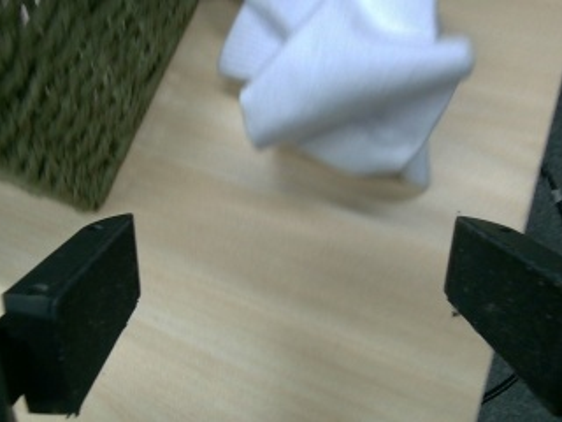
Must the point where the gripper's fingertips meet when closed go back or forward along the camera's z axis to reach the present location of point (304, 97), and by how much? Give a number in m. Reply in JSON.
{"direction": "forward", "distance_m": 0.029}

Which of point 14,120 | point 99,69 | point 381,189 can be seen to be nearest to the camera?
point 14,120

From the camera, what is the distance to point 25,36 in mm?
126

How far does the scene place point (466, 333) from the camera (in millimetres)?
169

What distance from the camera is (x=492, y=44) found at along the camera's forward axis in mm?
200

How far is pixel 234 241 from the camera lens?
0.188 meters

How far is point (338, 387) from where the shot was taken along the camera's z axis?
0.168 metres

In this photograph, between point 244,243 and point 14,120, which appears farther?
point 244,243

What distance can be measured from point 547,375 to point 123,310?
0.272 feet

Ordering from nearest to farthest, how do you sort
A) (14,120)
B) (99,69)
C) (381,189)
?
(14,120)
(99,69)
(381,189)

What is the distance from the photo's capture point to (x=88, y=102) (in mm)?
165

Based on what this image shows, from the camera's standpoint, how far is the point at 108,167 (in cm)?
19.2

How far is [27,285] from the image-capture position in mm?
61

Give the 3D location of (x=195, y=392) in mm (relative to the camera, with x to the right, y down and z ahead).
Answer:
(-39, 83, 173)

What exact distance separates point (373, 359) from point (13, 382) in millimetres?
143

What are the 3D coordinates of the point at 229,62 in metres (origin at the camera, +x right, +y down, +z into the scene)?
(-0.027, -0.076, 0.194)

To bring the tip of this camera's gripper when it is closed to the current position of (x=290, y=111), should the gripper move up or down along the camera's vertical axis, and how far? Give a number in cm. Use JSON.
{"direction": "up", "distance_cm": 4.4}

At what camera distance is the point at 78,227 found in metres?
0.197

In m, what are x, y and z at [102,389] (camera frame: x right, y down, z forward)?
(-0.085, 0.085, 0.176)

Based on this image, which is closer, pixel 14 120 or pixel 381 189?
pixel 14 120

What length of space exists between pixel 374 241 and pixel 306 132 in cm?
6.4

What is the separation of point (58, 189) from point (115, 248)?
0.107 m

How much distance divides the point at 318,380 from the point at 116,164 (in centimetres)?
14.7

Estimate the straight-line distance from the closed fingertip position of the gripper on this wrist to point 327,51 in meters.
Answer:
0.068

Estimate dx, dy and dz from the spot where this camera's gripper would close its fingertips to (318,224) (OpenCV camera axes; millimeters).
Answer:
(16, 0, 73)

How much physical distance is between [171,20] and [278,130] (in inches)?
4.13
